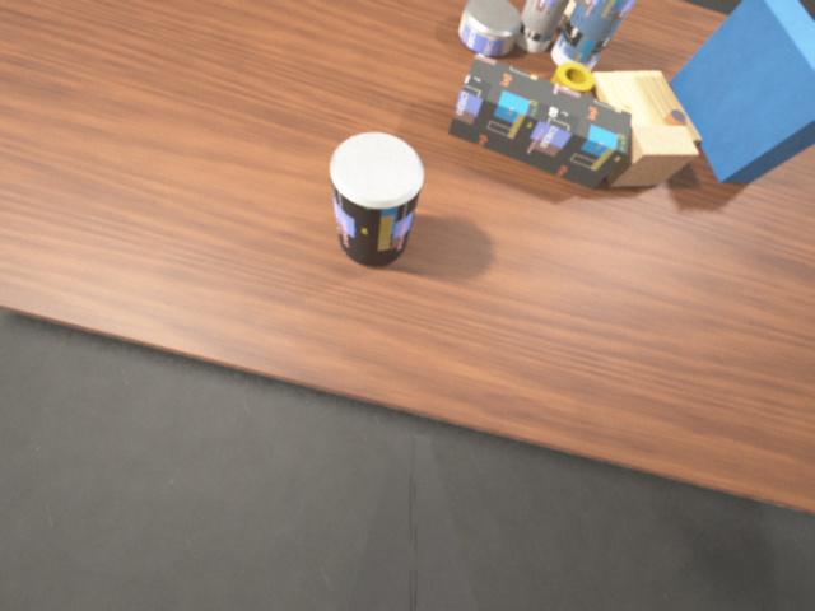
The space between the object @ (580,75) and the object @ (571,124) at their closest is 73 mm.
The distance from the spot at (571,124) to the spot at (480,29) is 211 mm.
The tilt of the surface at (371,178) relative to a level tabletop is 0°.
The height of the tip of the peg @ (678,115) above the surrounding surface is 10 mm.
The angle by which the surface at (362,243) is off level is 90°.
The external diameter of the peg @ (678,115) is 24 mm.
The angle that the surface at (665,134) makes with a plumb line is 90°.
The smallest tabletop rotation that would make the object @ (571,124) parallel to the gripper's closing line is 20°.
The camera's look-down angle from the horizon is 69°.
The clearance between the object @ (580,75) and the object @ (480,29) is 75 mm.
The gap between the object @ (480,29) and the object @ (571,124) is 96 mm.
